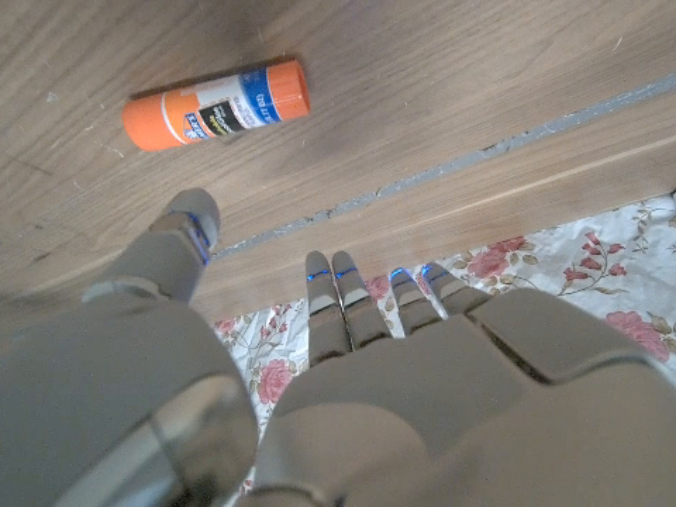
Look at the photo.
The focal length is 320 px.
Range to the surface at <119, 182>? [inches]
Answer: 10.7
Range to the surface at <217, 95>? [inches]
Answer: 7.2
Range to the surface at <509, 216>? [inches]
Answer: 16.1
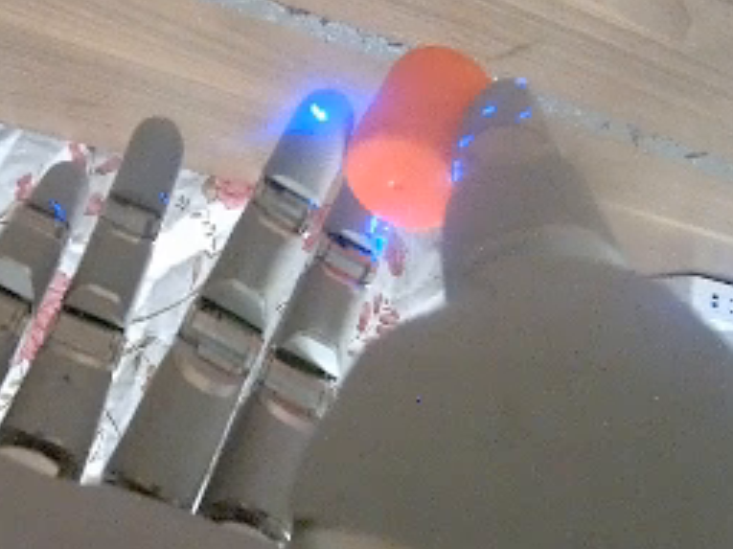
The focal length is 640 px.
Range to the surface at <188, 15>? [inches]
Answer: 12.8
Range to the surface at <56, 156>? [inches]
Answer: 19.4
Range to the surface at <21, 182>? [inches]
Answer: 18.7
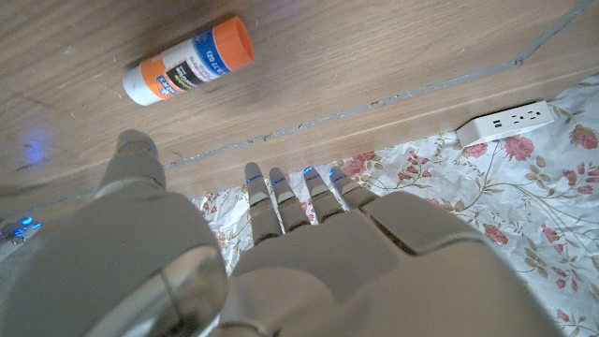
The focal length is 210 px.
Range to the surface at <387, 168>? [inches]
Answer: 20.6
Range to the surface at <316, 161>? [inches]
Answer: 20.8
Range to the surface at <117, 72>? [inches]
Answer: 6.5
